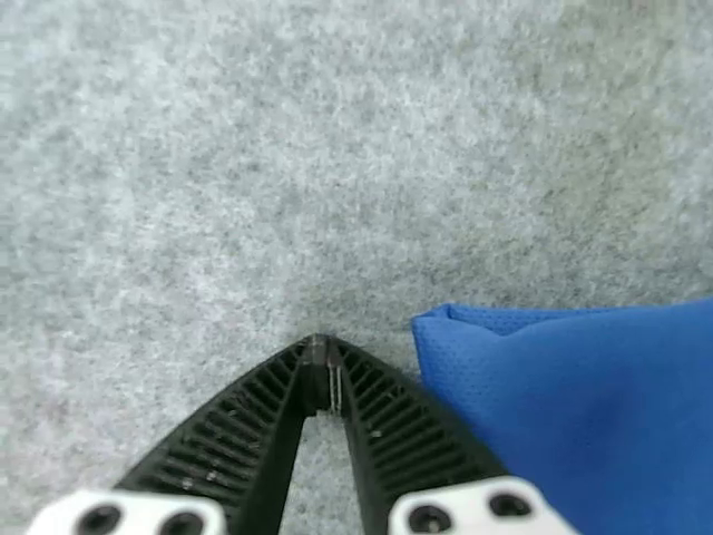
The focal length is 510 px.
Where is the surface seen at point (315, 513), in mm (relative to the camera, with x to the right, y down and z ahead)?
(-7, 61, 124)

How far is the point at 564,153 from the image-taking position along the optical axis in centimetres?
11.1

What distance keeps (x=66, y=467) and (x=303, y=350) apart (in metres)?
0.065

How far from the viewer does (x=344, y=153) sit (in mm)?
110

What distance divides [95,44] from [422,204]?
0.077 meters

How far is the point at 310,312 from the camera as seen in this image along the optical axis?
0.116 m

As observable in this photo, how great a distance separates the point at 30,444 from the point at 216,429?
60 millimetres

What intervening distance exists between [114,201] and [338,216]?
0.049m

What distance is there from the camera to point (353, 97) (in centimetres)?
10.8

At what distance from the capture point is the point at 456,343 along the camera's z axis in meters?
0.102

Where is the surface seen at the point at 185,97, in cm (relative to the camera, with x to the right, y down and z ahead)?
(-3.4, -3.5, 10.8)

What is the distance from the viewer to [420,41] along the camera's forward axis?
107 mm

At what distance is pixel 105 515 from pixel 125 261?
0.056m

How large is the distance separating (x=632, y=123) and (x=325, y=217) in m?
0.070

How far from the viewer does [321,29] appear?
106mm

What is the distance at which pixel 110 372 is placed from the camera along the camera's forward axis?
4.62 inches

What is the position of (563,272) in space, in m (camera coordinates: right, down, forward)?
(0.050, 0.002, 0.116)

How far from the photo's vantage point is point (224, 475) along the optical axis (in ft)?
0.272
